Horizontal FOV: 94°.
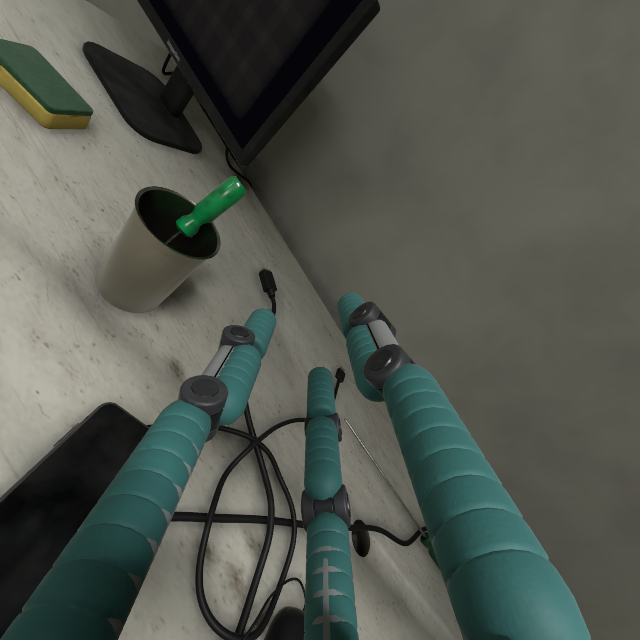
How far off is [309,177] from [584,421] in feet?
2.541

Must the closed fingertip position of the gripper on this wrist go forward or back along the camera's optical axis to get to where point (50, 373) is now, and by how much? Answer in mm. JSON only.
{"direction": "forward", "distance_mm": 95}

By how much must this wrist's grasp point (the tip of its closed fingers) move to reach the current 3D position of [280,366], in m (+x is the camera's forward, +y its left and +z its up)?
(0.324, 0.061, -0.063)

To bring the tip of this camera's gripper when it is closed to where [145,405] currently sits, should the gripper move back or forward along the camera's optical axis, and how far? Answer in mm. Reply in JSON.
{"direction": "forward", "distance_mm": 141}

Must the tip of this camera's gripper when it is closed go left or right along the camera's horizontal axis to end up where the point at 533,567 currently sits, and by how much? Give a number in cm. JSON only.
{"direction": "right", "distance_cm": 3.3}

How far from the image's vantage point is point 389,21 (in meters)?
0.555

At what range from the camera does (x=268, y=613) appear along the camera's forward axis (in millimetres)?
293

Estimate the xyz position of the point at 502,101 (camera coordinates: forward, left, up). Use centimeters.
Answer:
(51.4, -31.9, 38.1)

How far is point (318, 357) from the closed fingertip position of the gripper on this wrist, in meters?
0.425

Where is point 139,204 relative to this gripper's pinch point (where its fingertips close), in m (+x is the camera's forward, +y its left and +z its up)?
(0.118, 0.169, 0.126)

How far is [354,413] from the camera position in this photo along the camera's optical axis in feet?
1.928

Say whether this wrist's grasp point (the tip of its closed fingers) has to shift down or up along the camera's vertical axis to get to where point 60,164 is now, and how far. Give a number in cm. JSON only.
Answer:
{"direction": "up", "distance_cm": 20.7}

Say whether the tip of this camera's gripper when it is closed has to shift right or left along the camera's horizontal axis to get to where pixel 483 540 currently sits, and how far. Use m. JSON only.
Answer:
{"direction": "right", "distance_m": 0.029}

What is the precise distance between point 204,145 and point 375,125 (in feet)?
1.217

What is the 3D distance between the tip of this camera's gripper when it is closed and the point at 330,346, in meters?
0.478

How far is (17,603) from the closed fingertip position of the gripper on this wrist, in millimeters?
244

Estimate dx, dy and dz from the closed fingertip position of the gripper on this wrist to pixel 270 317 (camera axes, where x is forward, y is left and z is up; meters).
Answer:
(-0.002, 0.023, 0.016)

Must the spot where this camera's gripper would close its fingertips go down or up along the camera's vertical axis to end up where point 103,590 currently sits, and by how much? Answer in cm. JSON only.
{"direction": "down", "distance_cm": 3.0}

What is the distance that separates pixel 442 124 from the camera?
0.559 m

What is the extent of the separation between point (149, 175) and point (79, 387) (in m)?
0.361
